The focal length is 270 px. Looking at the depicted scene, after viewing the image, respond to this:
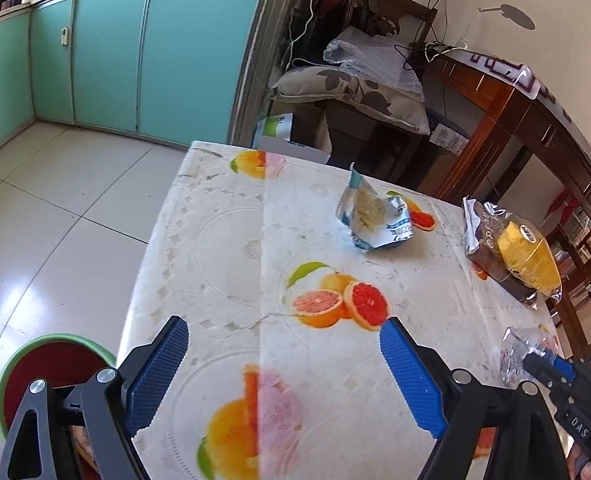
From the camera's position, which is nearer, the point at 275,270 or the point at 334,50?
the point at 275,270

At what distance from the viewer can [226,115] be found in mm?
858

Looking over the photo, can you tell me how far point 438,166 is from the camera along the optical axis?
3.362ft

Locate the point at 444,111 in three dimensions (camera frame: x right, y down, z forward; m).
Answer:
(0.779, -0.673, 1.148)

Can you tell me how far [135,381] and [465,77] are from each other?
0.88 meters

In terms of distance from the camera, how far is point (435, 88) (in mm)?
1076

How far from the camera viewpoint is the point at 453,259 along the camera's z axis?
0.886 feet

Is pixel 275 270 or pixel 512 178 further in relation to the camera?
pixel 512 178

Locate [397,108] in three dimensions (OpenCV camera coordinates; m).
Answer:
(0.307, -0.395, 0.708)

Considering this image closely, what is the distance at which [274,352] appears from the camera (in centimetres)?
15.1

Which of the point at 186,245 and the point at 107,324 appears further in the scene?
the point at 107,324

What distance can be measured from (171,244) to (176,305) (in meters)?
0.05

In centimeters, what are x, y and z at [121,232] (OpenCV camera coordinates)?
(-49.9, -2.5, 66.9)

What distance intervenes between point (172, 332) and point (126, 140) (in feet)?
3.90

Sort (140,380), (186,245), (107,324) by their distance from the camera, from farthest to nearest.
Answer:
(107,324) > (186,245) > (140,380)

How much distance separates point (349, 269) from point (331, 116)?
0.74m

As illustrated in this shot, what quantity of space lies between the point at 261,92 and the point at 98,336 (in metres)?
0.69

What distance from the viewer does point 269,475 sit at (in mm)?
100

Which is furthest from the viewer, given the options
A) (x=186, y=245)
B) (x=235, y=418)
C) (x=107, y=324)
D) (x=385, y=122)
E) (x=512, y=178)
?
(x=512, y=178)

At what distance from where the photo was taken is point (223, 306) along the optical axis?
0.527ft

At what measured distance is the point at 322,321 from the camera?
0.572 ft

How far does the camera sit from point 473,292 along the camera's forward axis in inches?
9.61

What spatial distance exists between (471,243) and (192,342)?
30.0 centimetres
